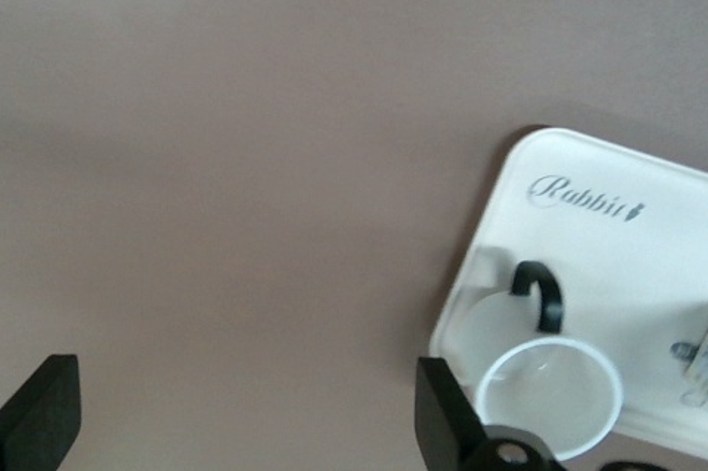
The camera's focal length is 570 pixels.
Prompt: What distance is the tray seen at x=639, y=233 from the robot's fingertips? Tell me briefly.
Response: Roughly 393 millimeters.

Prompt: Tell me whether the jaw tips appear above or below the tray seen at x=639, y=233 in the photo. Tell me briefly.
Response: The jaw tips appear below the tray seen at x=639, y=233 in the photo.

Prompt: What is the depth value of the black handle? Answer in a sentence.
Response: It's 407 millimeters away.

